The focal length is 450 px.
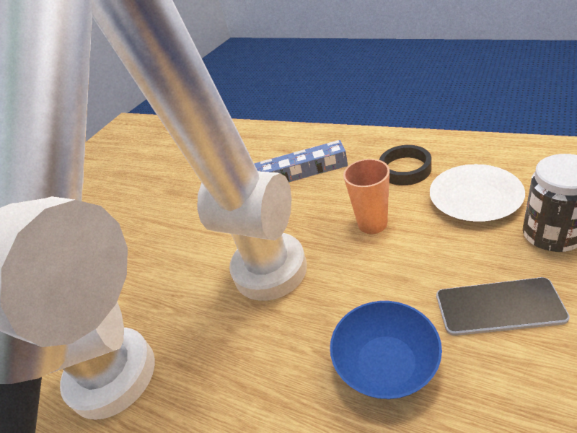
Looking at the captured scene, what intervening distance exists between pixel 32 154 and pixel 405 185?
651 mm

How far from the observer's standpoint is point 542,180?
0.583 meters

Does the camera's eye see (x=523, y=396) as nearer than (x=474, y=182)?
Yes

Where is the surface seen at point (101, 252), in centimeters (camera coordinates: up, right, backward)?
(-2.4, -12.5, -30.0)

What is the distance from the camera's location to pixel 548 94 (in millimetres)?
2426

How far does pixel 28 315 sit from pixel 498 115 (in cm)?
255.1

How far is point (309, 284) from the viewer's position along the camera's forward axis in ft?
2.269

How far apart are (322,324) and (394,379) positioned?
0.419ft

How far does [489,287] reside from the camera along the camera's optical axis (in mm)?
609

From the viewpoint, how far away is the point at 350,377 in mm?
543

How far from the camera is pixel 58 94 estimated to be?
0.291 m

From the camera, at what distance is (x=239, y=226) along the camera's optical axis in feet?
1.958

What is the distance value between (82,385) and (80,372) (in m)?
0.038

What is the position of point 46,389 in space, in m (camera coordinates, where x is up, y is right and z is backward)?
(-0.252, -0.353, -0.653)

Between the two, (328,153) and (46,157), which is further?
(328,153)

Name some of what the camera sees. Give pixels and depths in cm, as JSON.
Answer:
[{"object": "box", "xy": [306, 162], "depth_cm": 87.2}, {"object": "cup", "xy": [368, 196], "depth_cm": 67.8}, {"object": "phone", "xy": [501, 307], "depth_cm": 58.4}]

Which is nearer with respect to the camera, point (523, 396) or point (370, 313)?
point (523, 396)

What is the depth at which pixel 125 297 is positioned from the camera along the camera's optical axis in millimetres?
757
